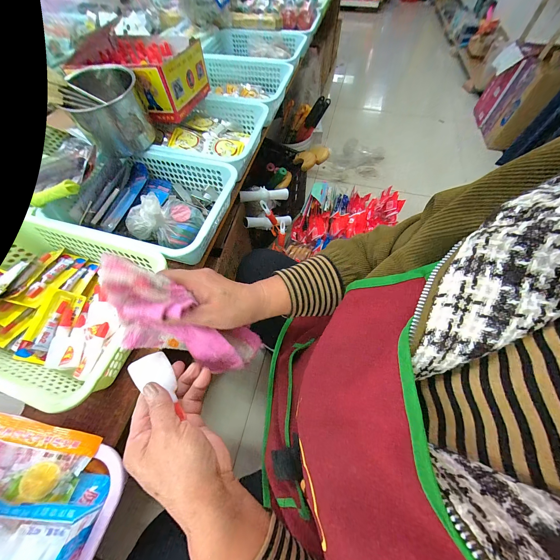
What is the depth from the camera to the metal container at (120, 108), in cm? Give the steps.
Edges: (110, 64), (110, 156)
Actual span parallel to the image plane: about 19.9 cm
Span in the image = 156 - 64 = 92 px
Focal length: about 240 px
Depth = focal length * actual span / span in the image = 240 * 19.9 / 92 = 51.9 cm
